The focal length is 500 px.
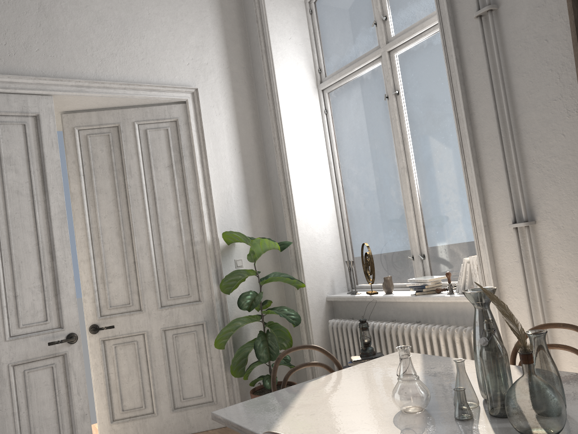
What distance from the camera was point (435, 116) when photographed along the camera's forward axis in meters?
3.69

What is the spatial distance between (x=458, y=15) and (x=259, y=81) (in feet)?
7.34

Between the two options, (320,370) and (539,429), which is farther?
(320,370)

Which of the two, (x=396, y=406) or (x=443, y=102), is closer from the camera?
(x=396, y=406)

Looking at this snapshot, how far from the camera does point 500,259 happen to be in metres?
2.77

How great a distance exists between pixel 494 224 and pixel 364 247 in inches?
68.7

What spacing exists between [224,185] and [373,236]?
1397mm

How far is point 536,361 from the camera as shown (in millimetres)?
1536

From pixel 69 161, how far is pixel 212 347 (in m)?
1.97

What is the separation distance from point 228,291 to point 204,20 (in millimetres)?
2472

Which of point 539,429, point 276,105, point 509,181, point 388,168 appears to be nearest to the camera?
point 539,429

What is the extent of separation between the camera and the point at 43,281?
362 centimetres

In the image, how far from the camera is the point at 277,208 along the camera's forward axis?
183 inches

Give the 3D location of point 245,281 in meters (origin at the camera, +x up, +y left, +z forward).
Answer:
(-0.53, 0.39, 4.47)

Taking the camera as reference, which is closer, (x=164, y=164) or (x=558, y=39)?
(x=558, y=39)

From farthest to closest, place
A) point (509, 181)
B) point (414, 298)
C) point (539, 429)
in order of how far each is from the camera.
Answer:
1. point (414, 298)
2. point (509, 181)
3. point (539, 429)

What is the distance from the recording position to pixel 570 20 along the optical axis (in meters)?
2.27

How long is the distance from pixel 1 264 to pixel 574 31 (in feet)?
12.2

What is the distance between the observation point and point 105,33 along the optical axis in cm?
407

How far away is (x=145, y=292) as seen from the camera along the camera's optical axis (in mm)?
4204

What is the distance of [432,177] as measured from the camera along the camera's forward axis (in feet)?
12.3

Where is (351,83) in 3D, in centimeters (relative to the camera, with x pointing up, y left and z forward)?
(121, -55, 440)

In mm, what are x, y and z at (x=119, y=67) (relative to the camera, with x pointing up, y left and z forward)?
(1257, 1388, 4096)
